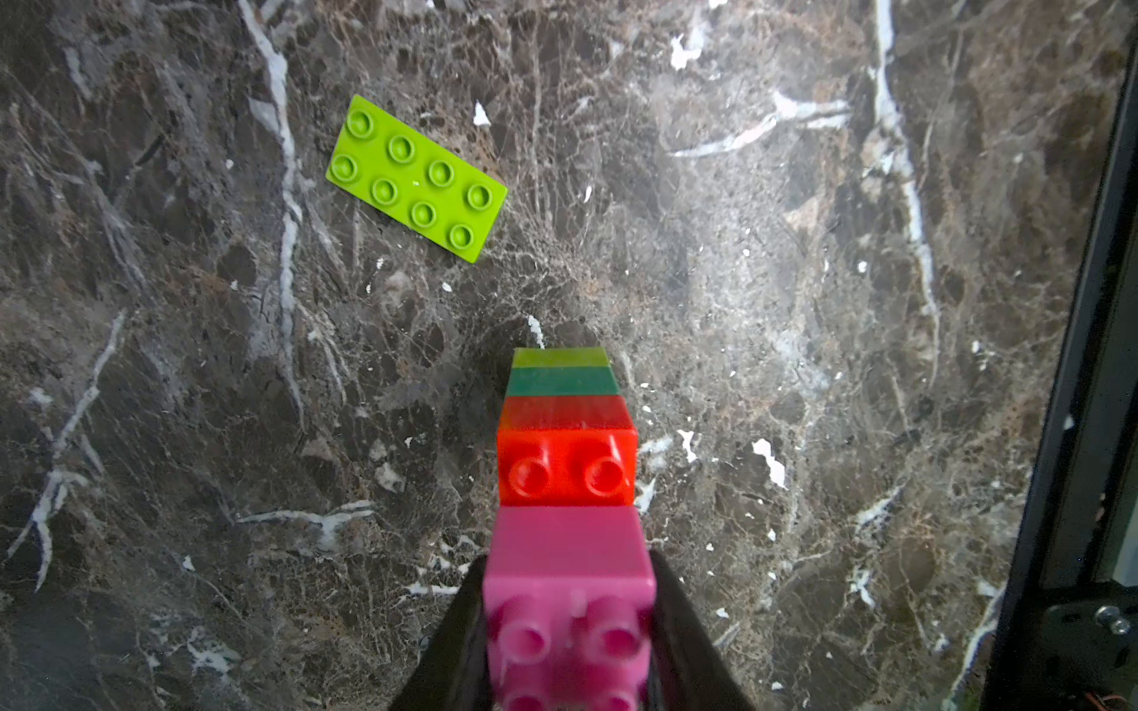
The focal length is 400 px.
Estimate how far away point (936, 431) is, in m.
0.201
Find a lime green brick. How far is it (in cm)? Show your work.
Position in the image: (389, 164)
Opposite edges: (392, 217), (435, 143)
Apparent size = sqrt((435 - 392)**2 + (217 - 143)**2) = 86 px
True size ~ 3.2 cm
Distance from the camera = focal length * true size / apparent size = 400 * 3.2 / 86 = 14.9 cm
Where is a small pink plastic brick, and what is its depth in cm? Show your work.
Position in the image: (571, 581)
Opposite edges: (485, 608), (651, 608)
Apparent size = 651 - 485 = 166 px
True size ~ 3.1 cm
Distance from the camera = focal length * true size / apparent size = 400 * 3.1 / 166 = 7.5 cm
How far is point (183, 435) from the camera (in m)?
0.192
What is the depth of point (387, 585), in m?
0.219
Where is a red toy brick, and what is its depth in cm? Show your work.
Position in the image: (566, 438)
Opposite edges: (498, 450), (636, 450)
Apparent size = 636 - 498 = 138 px
True size ~ 3.1 cm
Distance from the camera = focal length * true size / apparent size = 400 * 3.1 / 138 = 9.0 cm
